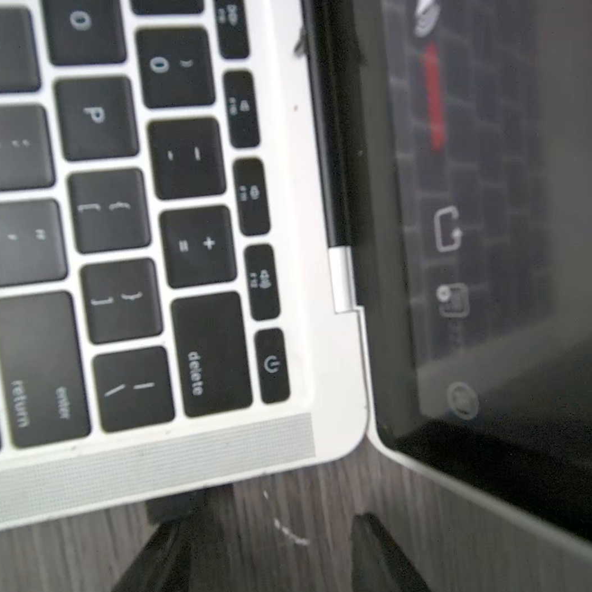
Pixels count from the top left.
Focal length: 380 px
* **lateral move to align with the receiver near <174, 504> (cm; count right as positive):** -2.5
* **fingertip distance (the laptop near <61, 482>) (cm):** 5.3
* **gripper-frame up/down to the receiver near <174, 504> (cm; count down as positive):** -1.0
